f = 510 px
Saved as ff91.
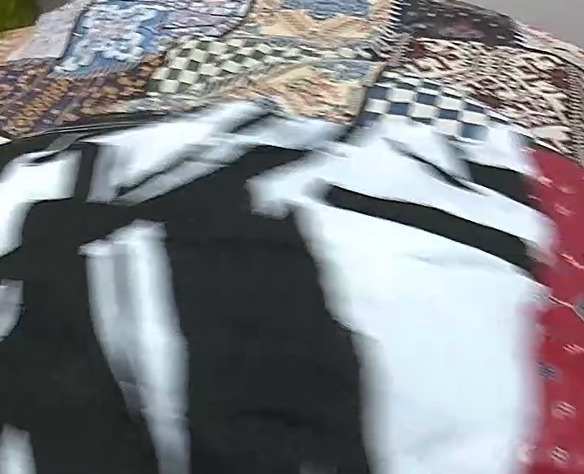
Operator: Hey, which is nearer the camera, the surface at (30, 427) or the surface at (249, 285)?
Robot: The surface at (30, 427).
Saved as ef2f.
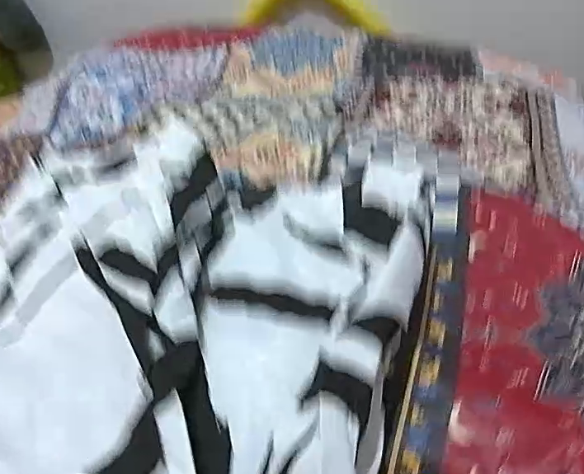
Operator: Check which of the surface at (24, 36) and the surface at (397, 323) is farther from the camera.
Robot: The surface at (24, 36).
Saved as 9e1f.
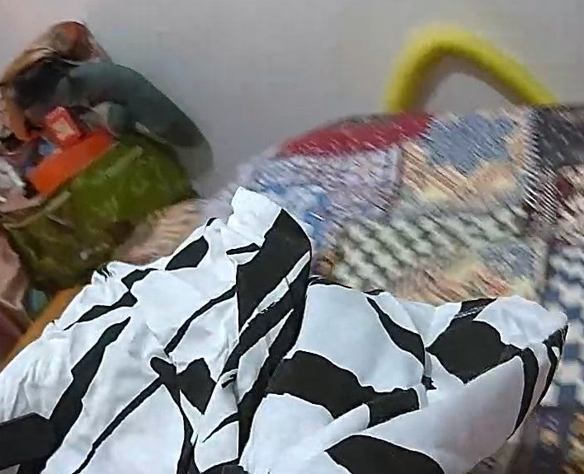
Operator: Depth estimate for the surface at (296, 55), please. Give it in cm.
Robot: 146.0 centimeters.
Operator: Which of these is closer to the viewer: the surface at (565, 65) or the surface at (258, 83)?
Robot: The surface at (565, 65).
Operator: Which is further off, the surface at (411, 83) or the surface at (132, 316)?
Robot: The surface at (411, 83).
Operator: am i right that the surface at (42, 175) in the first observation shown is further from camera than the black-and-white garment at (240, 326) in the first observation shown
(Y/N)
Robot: Y.
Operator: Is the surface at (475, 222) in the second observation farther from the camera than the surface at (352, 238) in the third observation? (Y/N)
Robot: N.
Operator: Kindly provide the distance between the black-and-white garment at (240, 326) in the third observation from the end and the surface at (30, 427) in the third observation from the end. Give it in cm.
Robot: 7.4 centimeters.
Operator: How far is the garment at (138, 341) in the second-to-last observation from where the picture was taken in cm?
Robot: 18.5 centimeters.
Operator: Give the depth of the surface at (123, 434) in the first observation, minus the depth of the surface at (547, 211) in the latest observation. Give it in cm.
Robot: -31.7 centimeters.
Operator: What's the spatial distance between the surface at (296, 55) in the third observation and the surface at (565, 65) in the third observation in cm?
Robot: 75.4 centimeters.
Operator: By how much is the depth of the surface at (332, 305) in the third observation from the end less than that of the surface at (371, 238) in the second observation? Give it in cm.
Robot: 6.1 centimeters.
